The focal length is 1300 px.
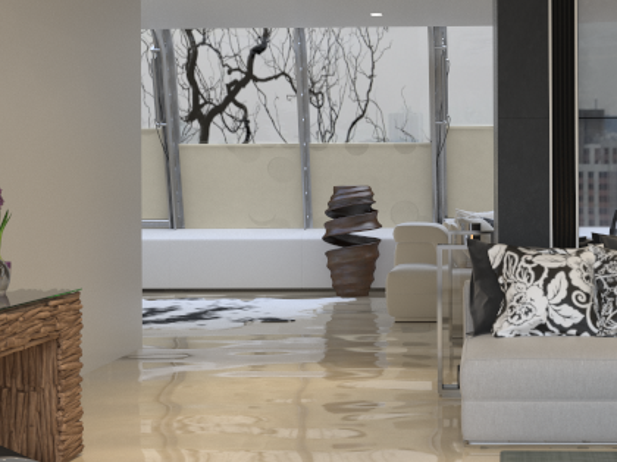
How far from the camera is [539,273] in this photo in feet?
21.3

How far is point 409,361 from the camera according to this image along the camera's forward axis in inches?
355

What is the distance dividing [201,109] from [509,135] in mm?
8505

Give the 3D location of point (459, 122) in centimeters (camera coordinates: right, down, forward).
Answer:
(175, -126, 1504)

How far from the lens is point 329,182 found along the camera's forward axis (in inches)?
607

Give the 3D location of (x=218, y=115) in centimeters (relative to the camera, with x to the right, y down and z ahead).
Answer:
(-105, -136, 1539)

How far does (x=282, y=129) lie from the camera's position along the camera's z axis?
50.3ft

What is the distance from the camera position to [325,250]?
15083 mm

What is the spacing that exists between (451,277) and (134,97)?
3.44 meters

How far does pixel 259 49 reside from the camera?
1506cm

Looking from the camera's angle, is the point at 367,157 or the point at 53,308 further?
the point at 367,157

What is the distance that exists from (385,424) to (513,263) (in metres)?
1.04

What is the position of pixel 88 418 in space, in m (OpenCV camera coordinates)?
(-1.14, 0.98, 7.00)

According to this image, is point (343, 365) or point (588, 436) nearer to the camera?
point (588, 436)

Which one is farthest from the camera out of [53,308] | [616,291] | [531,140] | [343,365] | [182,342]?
[182,342]

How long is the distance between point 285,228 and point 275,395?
805 centimetres

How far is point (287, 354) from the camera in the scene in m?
9.54

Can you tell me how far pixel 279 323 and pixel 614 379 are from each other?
6.08 m

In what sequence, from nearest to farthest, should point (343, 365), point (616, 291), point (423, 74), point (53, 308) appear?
point (53, 308)
point (616, 291)
point (343, 365)
point (423, 74)

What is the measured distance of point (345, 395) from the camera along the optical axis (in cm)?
760

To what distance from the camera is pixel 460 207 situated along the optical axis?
15306 mm

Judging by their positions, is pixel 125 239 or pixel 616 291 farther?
pixel 125 239

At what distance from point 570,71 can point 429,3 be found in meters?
4.82
